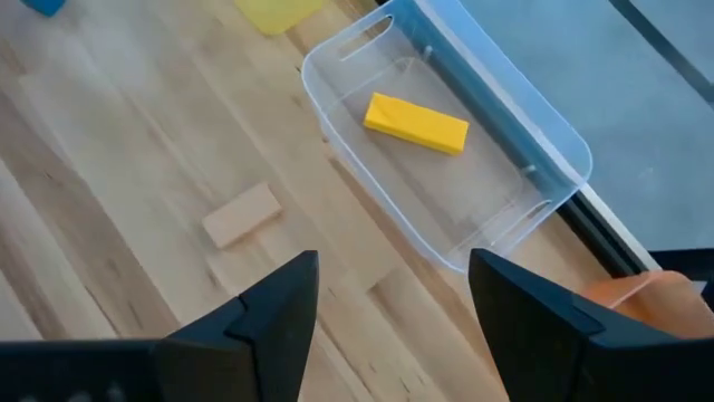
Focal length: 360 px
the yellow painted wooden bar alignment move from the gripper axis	Right: 3.6 cm, up: 0.8 cm.
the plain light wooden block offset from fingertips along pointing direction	18.2 cm.
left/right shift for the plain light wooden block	Left: 11.2 cm.
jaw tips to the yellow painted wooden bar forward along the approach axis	22.9 cm.
